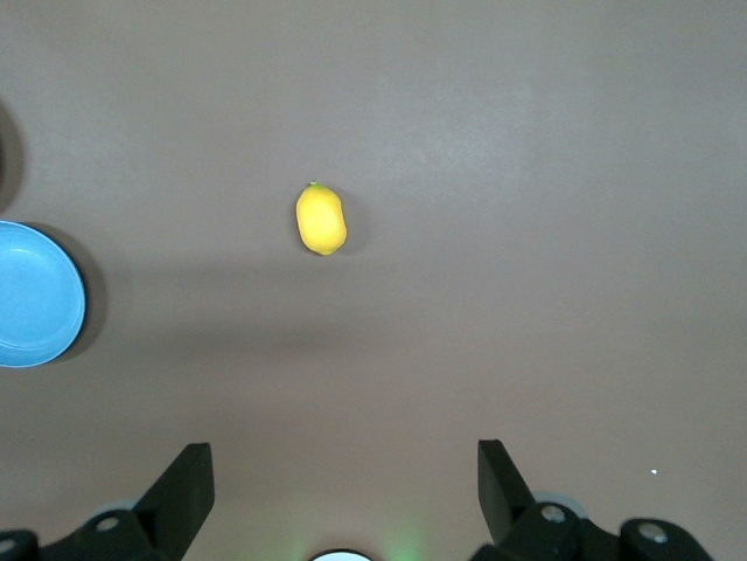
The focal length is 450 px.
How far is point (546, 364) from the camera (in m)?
0.639
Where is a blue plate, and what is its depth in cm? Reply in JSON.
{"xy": [42, 295], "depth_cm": 60.6}
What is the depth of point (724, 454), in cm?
66.9
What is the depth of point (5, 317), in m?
0.612
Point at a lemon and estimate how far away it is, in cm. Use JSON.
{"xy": [320, 216], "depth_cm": 53.4}
